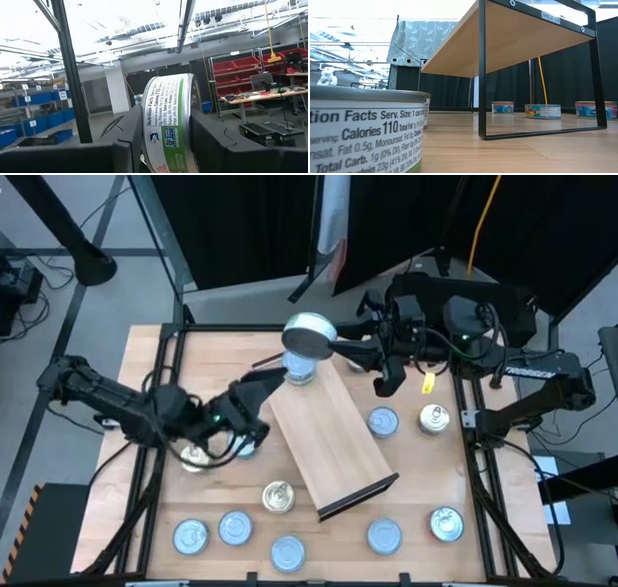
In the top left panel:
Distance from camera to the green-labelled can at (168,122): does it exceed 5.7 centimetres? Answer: Yes.
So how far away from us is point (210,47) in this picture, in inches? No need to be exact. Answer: 189
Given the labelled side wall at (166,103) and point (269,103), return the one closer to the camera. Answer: labelled side wall at (166,103)
